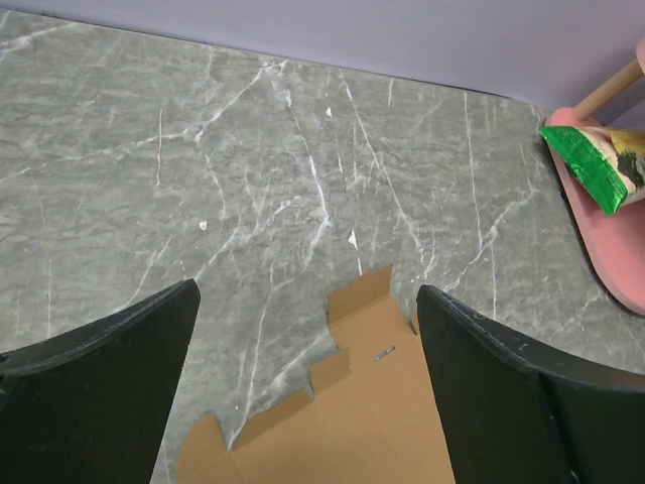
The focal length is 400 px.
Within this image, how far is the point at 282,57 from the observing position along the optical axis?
568 millimetres

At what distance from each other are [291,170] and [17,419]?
44.7 centimetres

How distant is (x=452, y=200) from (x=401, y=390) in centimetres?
28.4

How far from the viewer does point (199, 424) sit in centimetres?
34.8

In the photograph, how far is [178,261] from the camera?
1.318ft

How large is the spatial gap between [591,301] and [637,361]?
0.10 meters

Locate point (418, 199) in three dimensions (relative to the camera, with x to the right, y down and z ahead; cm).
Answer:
(13.6, -6.3, 54.9)

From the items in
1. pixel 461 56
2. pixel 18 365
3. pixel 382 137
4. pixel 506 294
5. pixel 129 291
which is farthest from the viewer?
pixel 461 56

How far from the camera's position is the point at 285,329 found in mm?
411

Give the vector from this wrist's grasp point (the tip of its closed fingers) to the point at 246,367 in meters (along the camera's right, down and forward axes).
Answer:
(-0.067, 0.102, 0.234)

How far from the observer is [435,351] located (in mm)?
125

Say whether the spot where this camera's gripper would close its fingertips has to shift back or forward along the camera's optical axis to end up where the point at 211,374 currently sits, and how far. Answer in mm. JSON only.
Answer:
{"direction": "forward", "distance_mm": 221}

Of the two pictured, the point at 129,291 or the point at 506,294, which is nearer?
the point at 129,291

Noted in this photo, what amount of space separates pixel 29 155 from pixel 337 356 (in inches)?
14.65

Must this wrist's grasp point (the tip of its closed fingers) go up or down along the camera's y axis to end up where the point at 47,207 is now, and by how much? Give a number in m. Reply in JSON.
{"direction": "up", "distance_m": 0.054}

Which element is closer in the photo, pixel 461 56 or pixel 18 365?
pixel 18 365

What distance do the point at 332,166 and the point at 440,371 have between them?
16.67 inches

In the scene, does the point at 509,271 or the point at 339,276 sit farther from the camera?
the point at 509,271

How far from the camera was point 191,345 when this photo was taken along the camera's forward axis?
0.37 meters

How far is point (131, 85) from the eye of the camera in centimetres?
46.5

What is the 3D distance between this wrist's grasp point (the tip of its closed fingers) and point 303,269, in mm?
297

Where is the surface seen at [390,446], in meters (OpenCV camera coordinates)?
(0.071, 0.205, 0.399)

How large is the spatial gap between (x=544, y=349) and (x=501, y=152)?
64.6 centimetres

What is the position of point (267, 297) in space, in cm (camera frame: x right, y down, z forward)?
(-5.7, 5.6, 41.9)

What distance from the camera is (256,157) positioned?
0.48m

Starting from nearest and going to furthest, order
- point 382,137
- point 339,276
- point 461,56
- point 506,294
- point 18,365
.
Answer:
1. point 18,365
2. point 339,276
3. point 506,294
4. point 382,137
5. point 461,56

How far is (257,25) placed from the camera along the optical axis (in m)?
0.54
